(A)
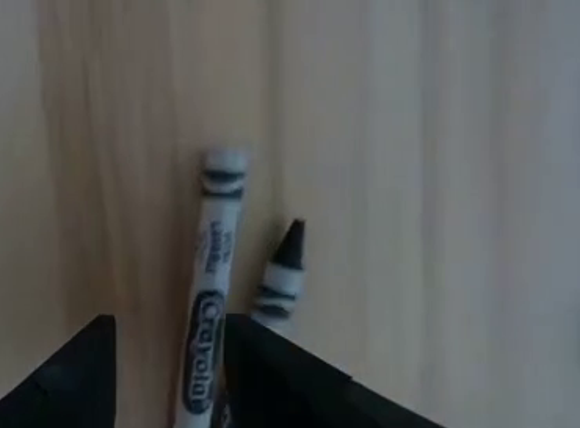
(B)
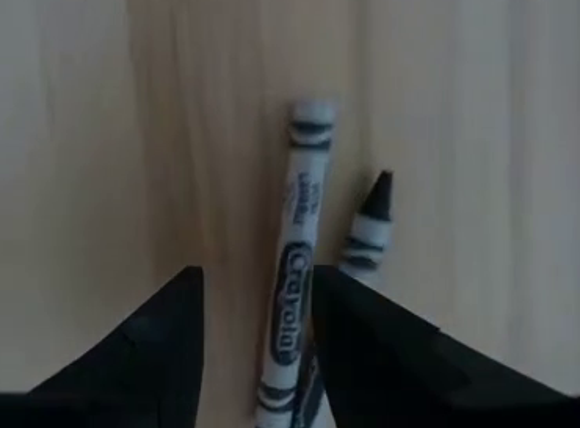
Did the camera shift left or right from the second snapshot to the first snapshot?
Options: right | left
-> right
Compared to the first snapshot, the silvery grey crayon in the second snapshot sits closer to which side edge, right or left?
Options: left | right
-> right
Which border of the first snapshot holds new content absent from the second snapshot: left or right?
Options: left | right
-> right
